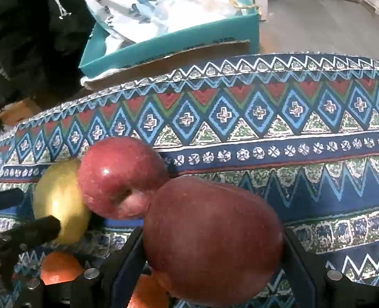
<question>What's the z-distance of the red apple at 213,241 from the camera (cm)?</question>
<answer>8.3 cm</answer>
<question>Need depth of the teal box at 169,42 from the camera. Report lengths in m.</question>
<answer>0.348 m</answer>
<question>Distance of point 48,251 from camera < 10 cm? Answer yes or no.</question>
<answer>no</answer>
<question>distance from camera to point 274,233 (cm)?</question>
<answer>9.1 cm</answer>
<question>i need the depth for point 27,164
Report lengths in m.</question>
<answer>0.248 m</answer>
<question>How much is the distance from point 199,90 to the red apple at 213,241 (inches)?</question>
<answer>6.5 in</answer>
